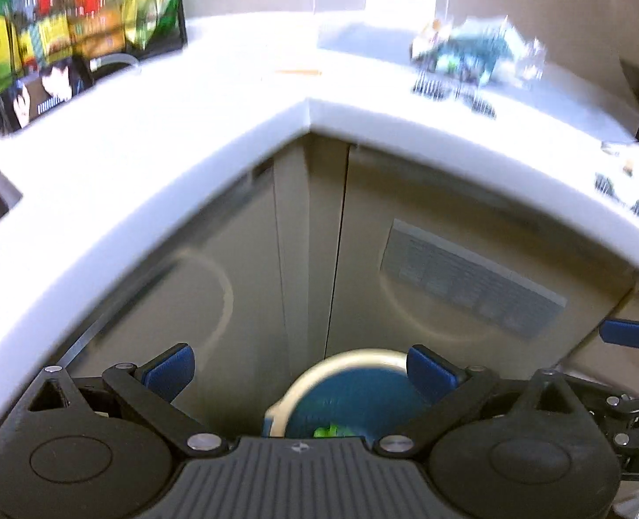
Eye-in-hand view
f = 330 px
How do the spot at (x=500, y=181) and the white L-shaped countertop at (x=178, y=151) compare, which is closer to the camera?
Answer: The white L-shaped countertop at (x=178, y=151).
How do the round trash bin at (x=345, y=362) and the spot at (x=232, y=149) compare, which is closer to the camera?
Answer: The spot at (x=232, y=149).
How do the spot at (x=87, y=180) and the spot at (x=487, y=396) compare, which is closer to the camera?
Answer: The spot at (x=487, y=396).
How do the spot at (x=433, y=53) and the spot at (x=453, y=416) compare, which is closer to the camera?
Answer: The spot at (x=453, y=416).
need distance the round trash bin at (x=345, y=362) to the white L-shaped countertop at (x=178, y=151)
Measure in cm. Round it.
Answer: Around 38 cm.
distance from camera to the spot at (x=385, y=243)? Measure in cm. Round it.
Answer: Around 40 cm.
